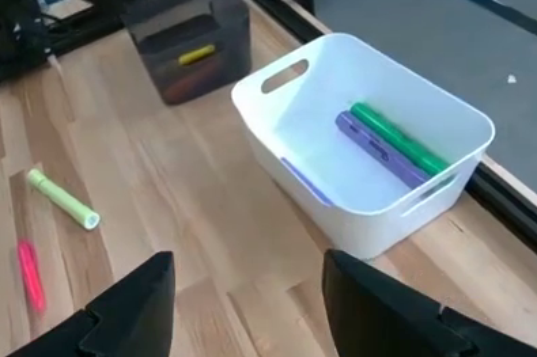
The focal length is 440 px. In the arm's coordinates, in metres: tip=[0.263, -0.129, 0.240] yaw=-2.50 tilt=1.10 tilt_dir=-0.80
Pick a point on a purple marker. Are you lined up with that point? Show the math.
Purple marker: pixel (377, 152)
Spot straight below the gripper: below the image
Error right in the image: about 0.096 m
Error up in the image: about 0.248 m
Image right, in the arm's axes = (cos(yaw), sin(yaw)) = (cos(-2.50), sin(-2.50)) = (-0.801, -0.598)
Image up, in the arm's axes = (-sin(yaw), cos(yaw)) = (0.598, -0.801)
Move = error right * image right + error up * image up = 0.096 * (-0.801, -0.598) + 0.248 * (0.598, -0.801) = (0.071, -0.256) m
Goal = tip + move = (0.263, -0.129) + (0.071, -0.256) = (0.334, -0.385) m
Length of the move = sqrt(0.071^2 + (-0.256)^2) = 0.266 m
Lined up (within 0.02 m)? 0.266 >= 0.02, so no
